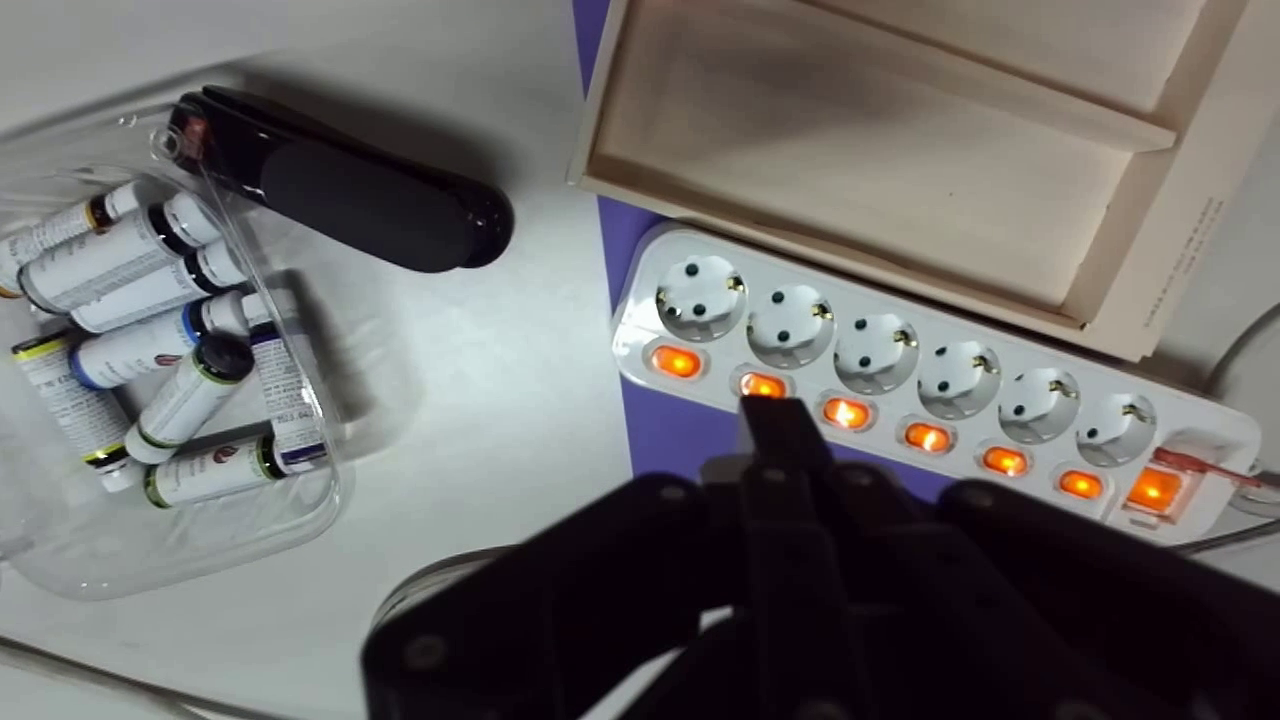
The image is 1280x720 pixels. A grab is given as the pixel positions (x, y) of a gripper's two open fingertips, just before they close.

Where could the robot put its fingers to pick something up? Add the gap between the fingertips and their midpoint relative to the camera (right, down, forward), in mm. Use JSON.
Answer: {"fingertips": [[321, 254], [371, 107]], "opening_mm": 66, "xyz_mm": [-124, -75, 306]}

